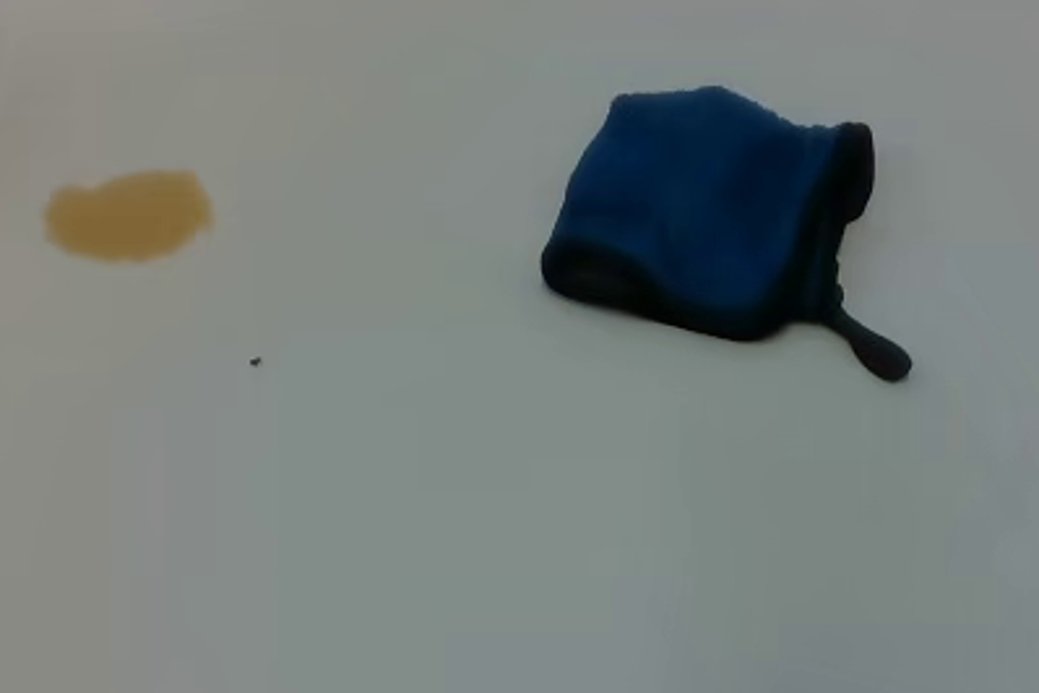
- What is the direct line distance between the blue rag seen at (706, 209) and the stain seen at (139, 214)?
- 22.8 centimeters
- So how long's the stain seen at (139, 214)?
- 6.7 centimeters
